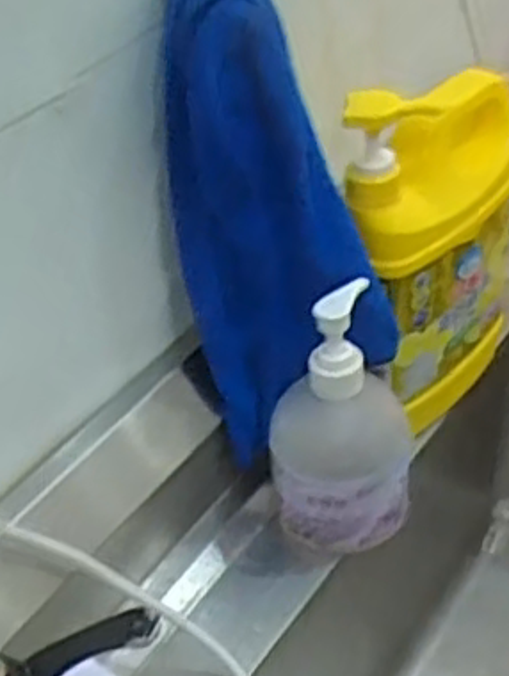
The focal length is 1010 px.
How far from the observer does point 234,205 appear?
1.846 ft

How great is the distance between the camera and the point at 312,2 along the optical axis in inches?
26.12

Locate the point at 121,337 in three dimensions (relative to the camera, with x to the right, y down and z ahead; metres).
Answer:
(-0.077, 0.000, 0.595)

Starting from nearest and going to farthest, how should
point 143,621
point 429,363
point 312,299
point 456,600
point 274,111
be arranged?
point 143,621
point 274,111
point 312,299
point 429,363
point 456,600

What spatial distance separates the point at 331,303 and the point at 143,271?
0.362ft

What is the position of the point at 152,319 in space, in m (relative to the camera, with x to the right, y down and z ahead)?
(-0.060, -0.011, 0.604)

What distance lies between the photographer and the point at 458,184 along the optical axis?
24.98 inches

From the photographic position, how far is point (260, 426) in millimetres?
652

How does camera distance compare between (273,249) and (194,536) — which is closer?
(273,249)

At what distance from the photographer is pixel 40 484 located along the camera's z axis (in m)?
0.578

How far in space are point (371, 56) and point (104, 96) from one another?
248mm

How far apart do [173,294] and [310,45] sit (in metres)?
0.207

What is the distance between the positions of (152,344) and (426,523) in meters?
0.419

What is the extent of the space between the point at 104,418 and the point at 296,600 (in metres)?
0.164

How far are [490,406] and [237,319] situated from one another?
0.401 meters

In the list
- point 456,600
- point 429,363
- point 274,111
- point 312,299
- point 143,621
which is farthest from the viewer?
point 456,600

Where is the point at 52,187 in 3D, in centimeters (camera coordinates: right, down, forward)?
(-9.9, -7.3, 51.0)

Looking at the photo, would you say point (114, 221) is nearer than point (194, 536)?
Yes

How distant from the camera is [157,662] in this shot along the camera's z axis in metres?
0.586

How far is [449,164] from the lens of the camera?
2.086ft

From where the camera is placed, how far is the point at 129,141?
21.45 inches

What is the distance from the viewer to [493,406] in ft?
3.050
